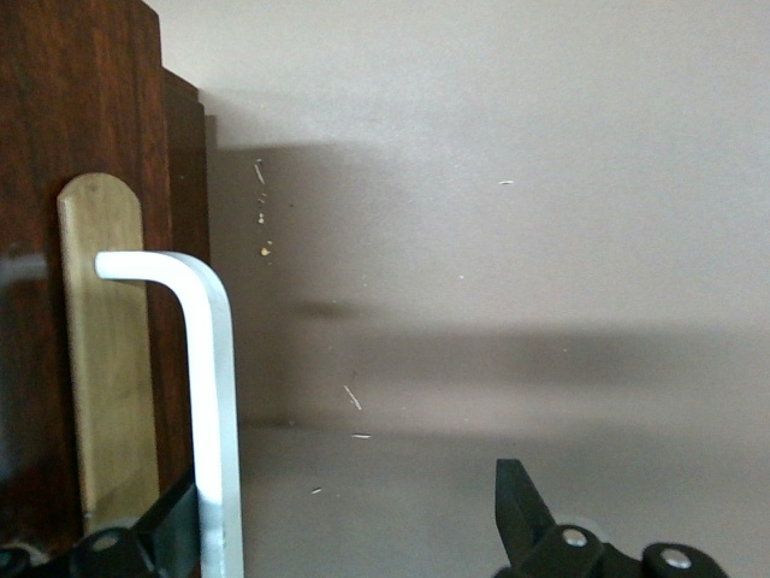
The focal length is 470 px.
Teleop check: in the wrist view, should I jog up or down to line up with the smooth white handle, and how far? Up: 0.068 metres.
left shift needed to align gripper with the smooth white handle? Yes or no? Yes.
